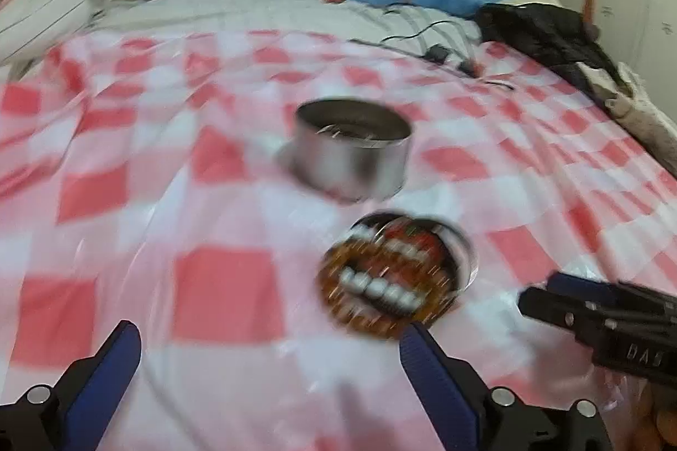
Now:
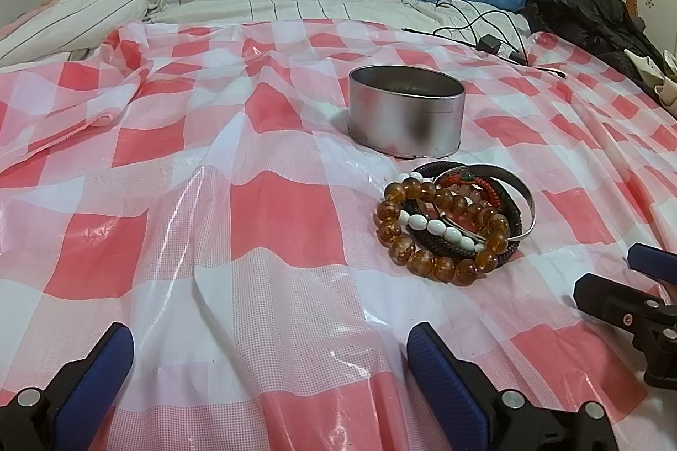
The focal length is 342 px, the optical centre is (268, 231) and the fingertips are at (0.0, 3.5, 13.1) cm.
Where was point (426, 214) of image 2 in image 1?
[366, 274]
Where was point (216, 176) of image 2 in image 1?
[160, 248]
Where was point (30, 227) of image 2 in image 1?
out of view
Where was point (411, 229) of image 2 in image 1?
[351, 293]
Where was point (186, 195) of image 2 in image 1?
[133, 267]
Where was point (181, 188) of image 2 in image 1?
[128, 257]
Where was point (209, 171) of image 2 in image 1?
[153, 242]
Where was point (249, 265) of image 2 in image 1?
[196, 347]
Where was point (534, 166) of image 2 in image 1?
[477, 203]
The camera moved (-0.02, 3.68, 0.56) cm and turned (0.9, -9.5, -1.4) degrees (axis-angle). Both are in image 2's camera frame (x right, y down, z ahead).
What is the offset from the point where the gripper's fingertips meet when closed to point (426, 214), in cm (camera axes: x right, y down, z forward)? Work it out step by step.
In image 1: (366, 274)
Lens distortion: small
Without the rotation = (366, 274) rotated by (-0.9, 9.5, 1.4) degrees = (430, 286)
Disparity in y = 286 − 214 = 72 px
Pixels from centre = 286 − 231 = 55 px
Depth = (focal length × move down − pixels from centre × move ahead) / disparity = (342 × 3.68 − 55 × 0.56) / 72 = (1258.56 − 30.8) / 72 = 1227.76 / 72 = 17.1 cm
Right of the camera ≈ 8.6 cm
Down from the camera ≈ -1.0 cm
Offset = (right, down, depth) − fingertips = (8.6, -1.0, 17.1) − (0.0, 3.5, 13.1) = (8.6, -4.5, 4.0) cm
Between the fingers? no
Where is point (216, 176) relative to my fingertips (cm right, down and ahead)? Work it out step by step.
In image 1: (160, 248)
Lens distortion: small
Without the rotation = (160, 248) rotated by (-0.9, 9.5, 1.4) degrees = (219, 251)
Disparity in y = 251 − 176 = 75 px
Pixels from centre = 251 − 231 = 20 px
Depth = (focal length × move down − pixels from centre × move ahead) / disparity = (342 × 3.68 − 20 × 0.56) / 75 = (1258.56 − 11.2) / 75 = 1247.36 / 75 = 16.6 cm
Right of the camera = (x − centre x) × depth / focal length = (216 − 268) × 16.6 / 342 = -2.5 cm
Down from the camera = (y − centre y) × depth / focal length = (176 − 231) × 16.6 / 342 = -2.7 cm
Offset = (right, down, depth) − fingertips = (-2.5, -2.7, 16.6) − (0.0, 3.5, 13.1) = (-2.5, -6.2, 3.5) cm
Between the fingers? no
